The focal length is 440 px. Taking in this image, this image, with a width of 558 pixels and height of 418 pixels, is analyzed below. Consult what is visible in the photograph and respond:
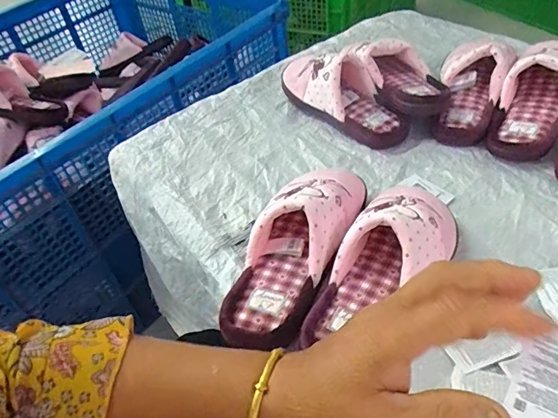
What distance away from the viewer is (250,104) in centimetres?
71.4

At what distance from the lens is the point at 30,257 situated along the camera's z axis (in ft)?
2.398

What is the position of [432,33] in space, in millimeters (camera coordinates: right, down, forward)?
(281, -323, 815)

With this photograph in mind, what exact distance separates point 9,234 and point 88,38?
881 mm

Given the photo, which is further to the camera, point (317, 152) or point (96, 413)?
point (317, 152)

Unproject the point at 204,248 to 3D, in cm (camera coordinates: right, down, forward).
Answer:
(-8.5, 4.5, 50.6)

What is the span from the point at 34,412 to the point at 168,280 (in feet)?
1.174

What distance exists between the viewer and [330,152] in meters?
0.612

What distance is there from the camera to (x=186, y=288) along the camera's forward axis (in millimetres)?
612

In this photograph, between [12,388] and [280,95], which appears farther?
[280,95]

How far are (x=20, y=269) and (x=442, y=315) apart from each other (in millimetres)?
705

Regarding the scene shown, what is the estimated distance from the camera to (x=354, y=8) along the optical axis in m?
1.402

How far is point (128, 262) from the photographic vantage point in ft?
2.845

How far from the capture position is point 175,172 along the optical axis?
1.981 ft

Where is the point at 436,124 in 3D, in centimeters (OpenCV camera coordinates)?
(21.7, -11.7, 61.1)

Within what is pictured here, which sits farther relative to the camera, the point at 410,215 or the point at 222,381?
the point at 410,215

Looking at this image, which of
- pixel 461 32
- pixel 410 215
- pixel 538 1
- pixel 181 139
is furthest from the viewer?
pixel 538 1

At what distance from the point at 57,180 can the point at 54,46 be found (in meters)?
0.758

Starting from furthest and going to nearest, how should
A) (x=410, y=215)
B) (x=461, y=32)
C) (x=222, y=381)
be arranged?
(x=461, y=32) → (x=410, y=215) → (x=222, y=381)

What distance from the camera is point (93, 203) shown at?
786 mm

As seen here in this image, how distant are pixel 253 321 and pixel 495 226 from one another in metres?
0.292

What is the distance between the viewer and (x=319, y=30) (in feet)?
4.575

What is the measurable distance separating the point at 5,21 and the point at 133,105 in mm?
653
